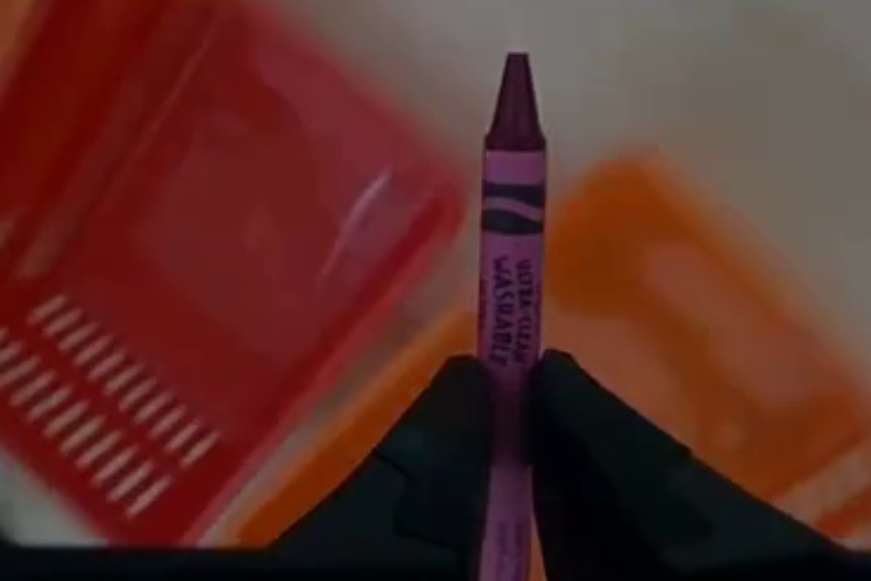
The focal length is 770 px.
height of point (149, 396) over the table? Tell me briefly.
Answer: It's 1.6 centimetres up.
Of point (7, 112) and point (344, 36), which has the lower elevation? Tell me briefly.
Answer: Point (344, 36) is lower.
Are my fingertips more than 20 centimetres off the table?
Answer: no
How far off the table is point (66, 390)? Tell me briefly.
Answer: It's 3.5 centimetres up.
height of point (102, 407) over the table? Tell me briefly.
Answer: Its height is 3.0 centimetres.
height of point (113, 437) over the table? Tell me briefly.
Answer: Its height is 3.4 centimetres.
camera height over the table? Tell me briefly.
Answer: The camera is at 21.0 centimetres.
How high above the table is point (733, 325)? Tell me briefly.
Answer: Its height is 0.0 centimetres.
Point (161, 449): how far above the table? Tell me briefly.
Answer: It's 2.6 centimetres up.
